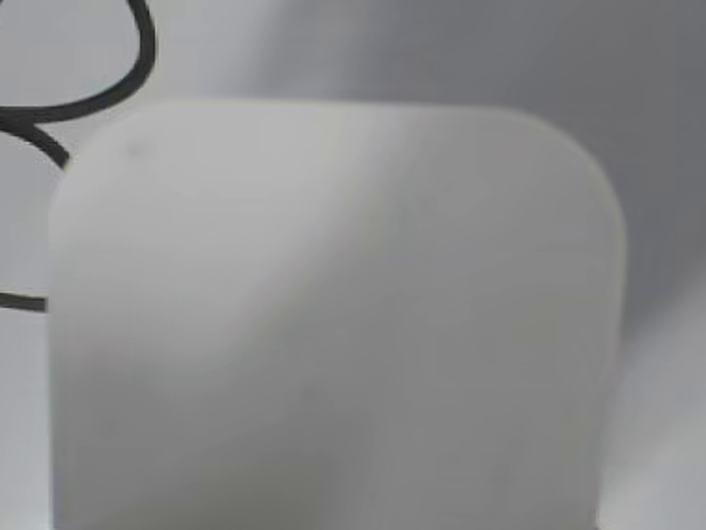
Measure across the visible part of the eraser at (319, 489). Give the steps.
True span ≈ 6.1 cm
Edges: (53, 489), (596, 489)
Span in pixels = 596 − 53 = 543 px
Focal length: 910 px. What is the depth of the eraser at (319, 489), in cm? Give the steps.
Depth = focal length × true span / span in pixels = 910 × 6.1 / 543 = 10.2 cm
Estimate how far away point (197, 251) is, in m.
0.098
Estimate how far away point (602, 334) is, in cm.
10.0
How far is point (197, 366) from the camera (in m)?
0.100
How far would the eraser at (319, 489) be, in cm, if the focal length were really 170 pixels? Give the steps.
Depth = focal length × true span / span in pixels = 170 × 6.1 / 543 = 1.9 cm
